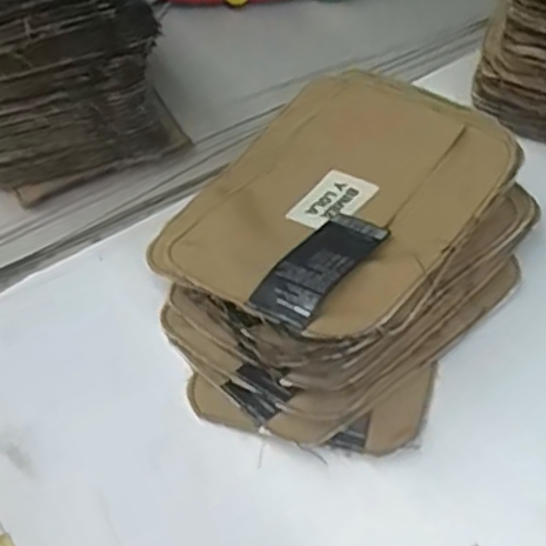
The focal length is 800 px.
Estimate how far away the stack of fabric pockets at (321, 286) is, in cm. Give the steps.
Endpoints: (441, 96), (227, 428)
Real span ≈ 22.9 cm
Span in the image = √((441 − 227)² + (428 − 96)²) = 395 px
Depth = focal length × real span / span in the image = 800 × 22.9 / 395 = 46.4 cm
